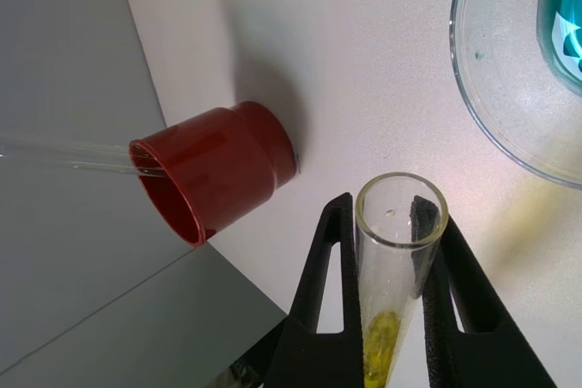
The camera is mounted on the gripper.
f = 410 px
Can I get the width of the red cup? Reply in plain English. roughly 0.074 metres
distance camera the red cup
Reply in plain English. That's 0.265 metres.
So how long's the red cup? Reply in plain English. Best guess, 0.115 metres.
